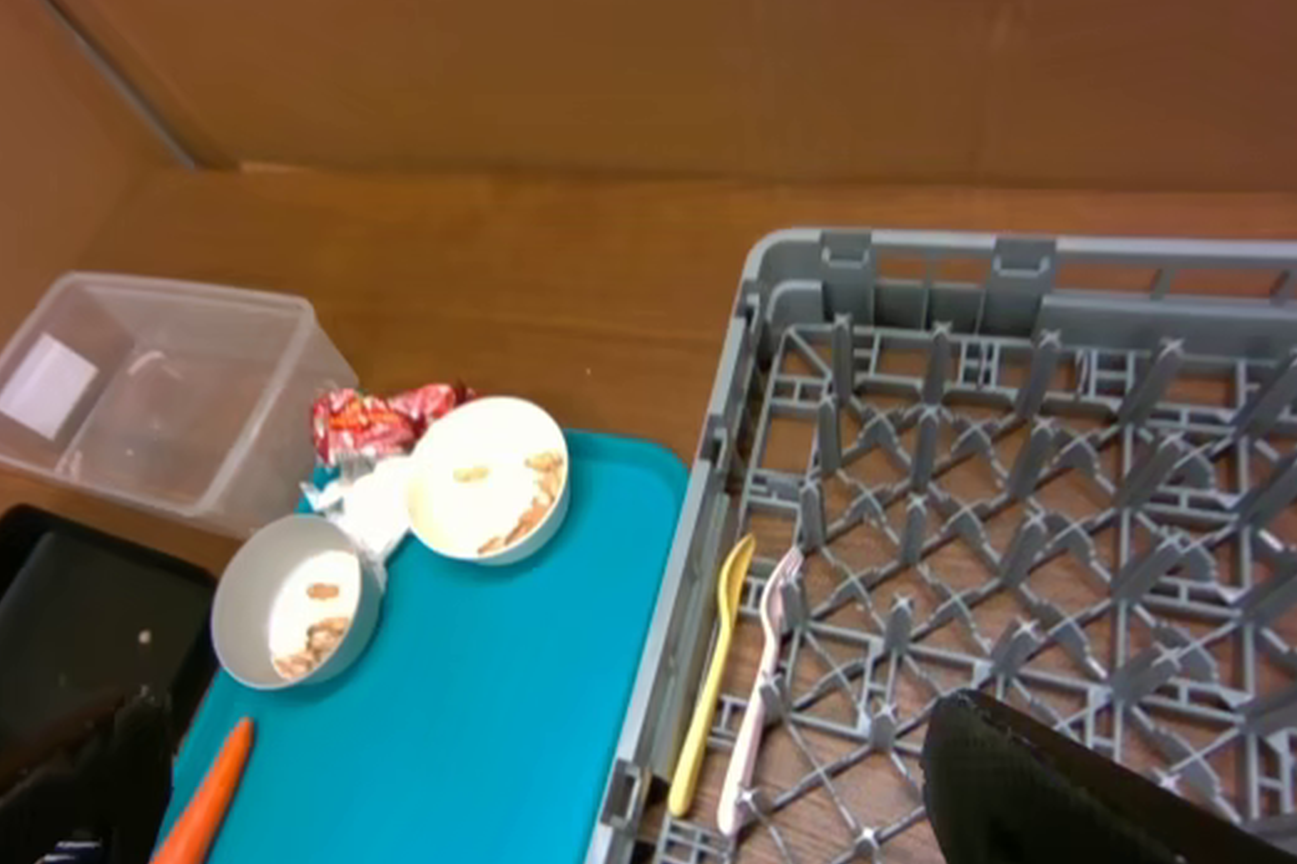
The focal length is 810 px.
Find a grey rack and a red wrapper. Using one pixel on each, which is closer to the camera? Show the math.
Grey rack: pixel (969, 372), depth ≈ 50.6 cm
Red wrapper: pixel (367, 427), depth ≈ 59.3 cm
Depths: 50.6 < 59.3
Closer to the camera: grey rack
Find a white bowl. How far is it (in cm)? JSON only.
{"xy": [294, 539], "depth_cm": 58.8}
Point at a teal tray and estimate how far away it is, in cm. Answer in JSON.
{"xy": [429, 763], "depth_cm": 50.6}
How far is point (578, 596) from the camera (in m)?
0.530
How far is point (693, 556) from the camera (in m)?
0.434
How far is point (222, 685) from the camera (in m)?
0.579
